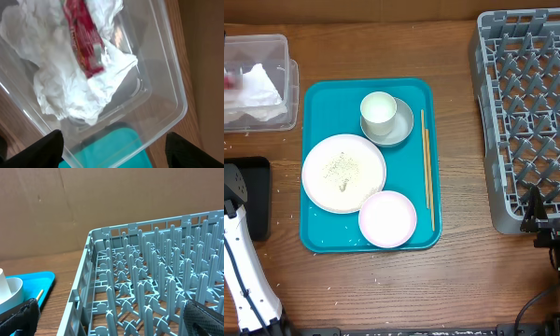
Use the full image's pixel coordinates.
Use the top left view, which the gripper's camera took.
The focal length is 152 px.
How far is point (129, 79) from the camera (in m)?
0.30
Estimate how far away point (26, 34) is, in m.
0.20
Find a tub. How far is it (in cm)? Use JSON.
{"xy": [170, 93], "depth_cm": 25.0}
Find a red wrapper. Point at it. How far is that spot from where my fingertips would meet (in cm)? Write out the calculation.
Where the fingertips would meet: at (113, 137), depth ≈ 9.5 cm
Red wrapper: at (84, 39), depth ≈ 21.7 cm
Forward = object depth − fingertip depth = 21.7 − 9.5 = 12.2 cm
Right of the fingertips ≈ -4.4 cm
Down from the fingertips ≈ -9.7 cm
Total distance = √(forward² + right² + down²) = √(12.2² + (-4.4)² + (-9.7)²) = 16.2 cm
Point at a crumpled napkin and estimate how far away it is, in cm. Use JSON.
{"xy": [72, 93], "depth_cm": 24.4}
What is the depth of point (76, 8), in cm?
20.5
